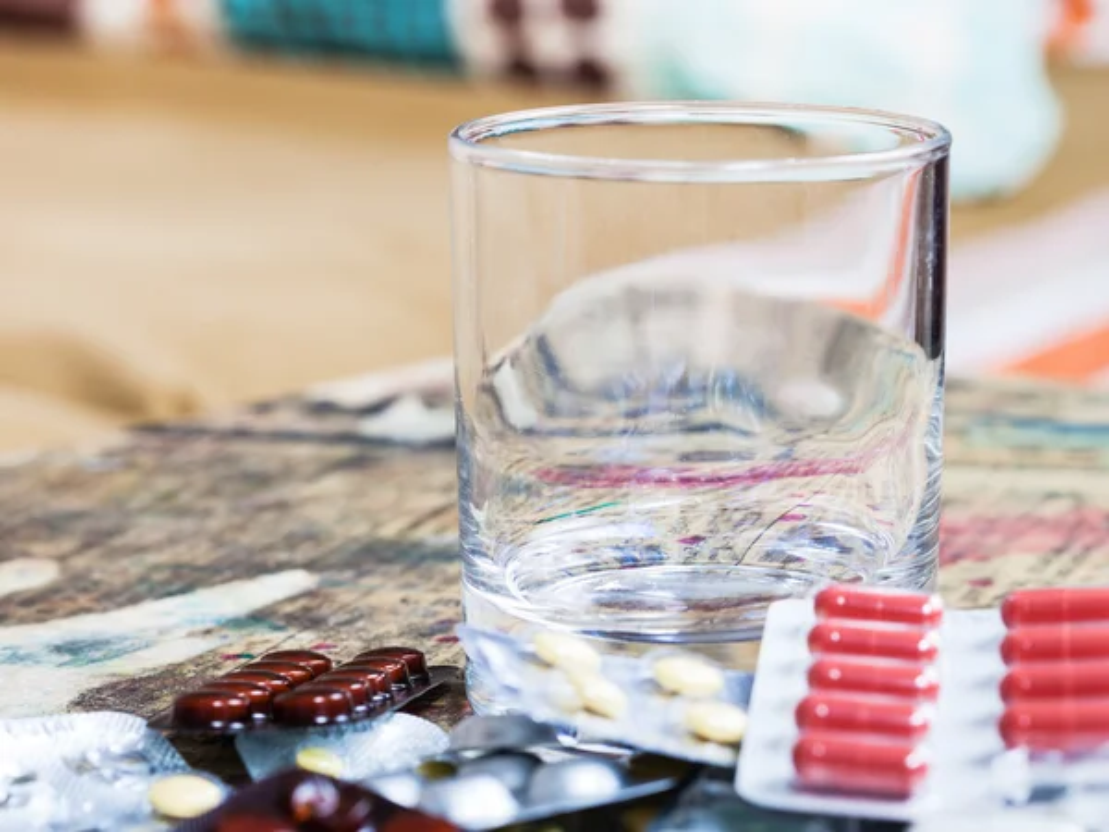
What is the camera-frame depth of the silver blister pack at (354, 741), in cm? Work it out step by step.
Edges: (239, 759), (448, 737)
Actual size across the line of sight ≈ 3.3 cm
Apparent size = √((448 − 239)² + (759 − 737)²) = 210 px
Focal length ≈ 3210 px
Distance = focal length × actual size / apparent size = 3210 × 3.3 / 210 = 50.4 cm
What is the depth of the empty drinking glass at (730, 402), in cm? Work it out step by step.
Edges: (699, 102), (699, 640)
Actual size across the line of sight ≈ 8.9 cm
Apparent size = 640 − 102 = 538 px
Distance = focal length × actual size / apparent size = 3210 × 8.9 / 538 = 53.1 cm
